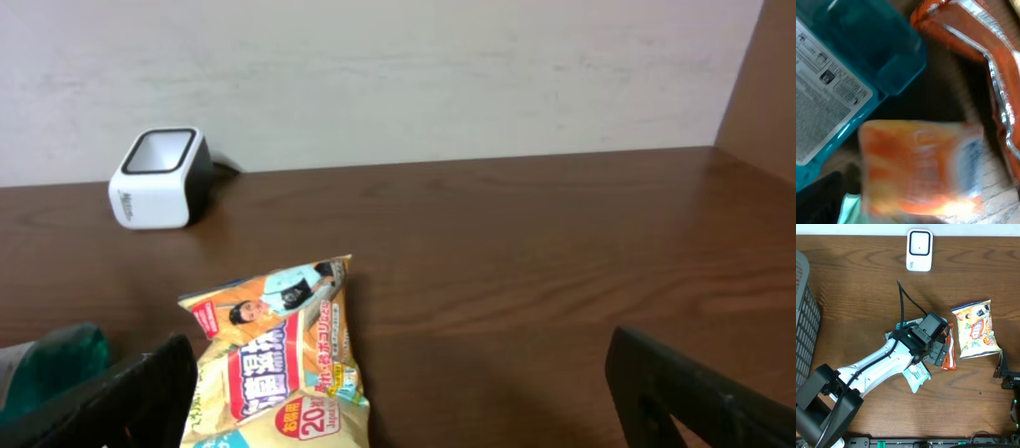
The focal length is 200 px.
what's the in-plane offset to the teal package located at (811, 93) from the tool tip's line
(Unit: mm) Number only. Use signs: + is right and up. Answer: -60, +36
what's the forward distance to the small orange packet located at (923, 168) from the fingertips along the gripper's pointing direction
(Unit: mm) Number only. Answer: 14
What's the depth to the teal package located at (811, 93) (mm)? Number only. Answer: 102
